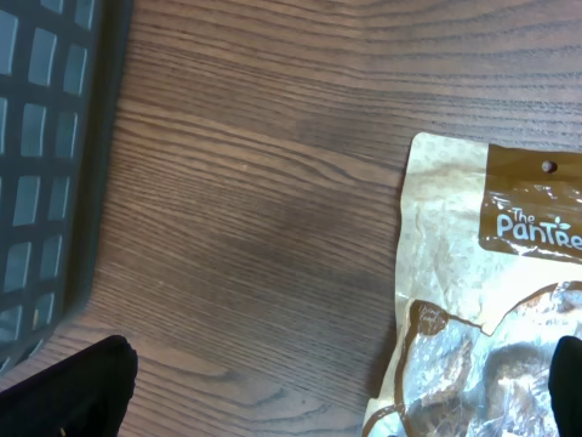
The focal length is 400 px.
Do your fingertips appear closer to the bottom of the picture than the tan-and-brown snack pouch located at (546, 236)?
Yes.
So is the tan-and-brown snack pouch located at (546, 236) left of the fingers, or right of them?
Right.
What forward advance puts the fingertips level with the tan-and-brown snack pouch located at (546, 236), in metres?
~0.113 m.
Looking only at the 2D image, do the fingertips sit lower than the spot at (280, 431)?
No.
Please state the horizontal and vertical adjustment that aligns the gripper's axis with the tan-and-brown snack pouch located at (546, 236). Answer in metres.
Right 0.112 m, then down 0.027 m.
